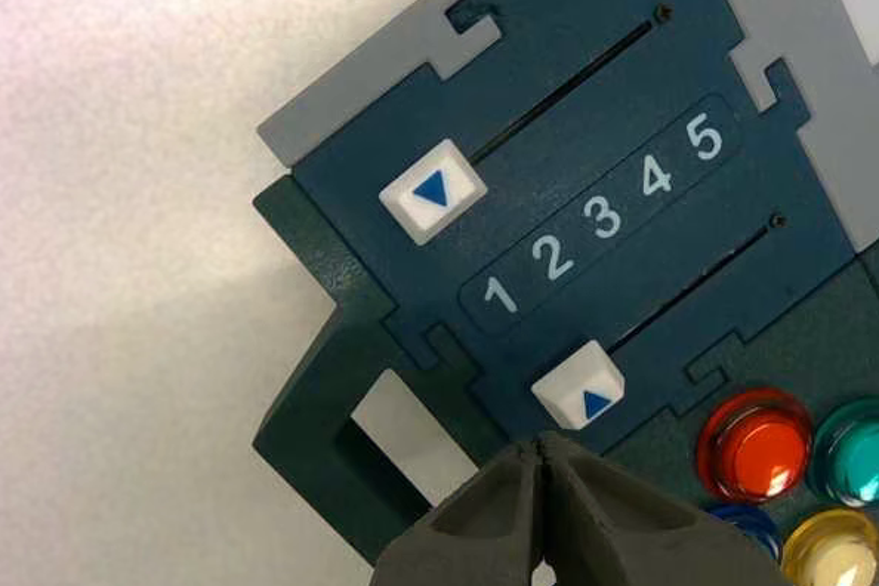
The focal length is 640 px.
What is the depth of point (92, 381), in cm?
22.1
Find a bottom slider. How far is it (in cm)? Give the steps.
Location: (580, 389)
Edges: (548, 414), (613, 363)
Span in the image = √((613 − 548)² + (414 − 363)²) = 83 px
True span ≈ 1.9 cm
Distance = focal length × true span ÷ span in the image = 640 × 1.9 ÷ 83 = 14.7 cm
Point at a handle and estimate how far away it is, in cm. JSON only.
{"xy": [329, 435], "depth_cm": 14.9}
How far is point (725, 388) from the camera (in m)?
0.17
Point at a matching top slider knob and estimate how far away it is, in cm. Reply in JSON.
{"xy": [431, 193], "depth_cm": 12.5}
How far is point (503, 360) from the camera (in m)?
0.15
